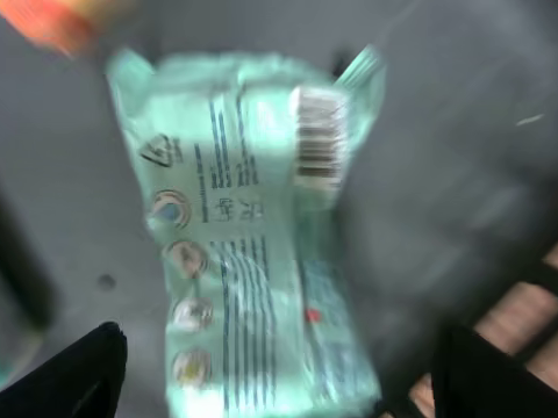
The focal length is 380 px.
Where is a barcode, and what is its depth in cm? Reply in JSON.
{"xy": [321, 102], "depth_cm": 11.0}
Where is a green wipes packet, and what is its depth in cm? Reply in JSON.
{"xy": [247, 127], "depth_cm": 10.9}
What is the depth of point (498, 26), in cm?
13.2
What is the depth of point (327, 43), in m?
0.128
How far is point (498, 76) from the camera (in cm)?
13.8
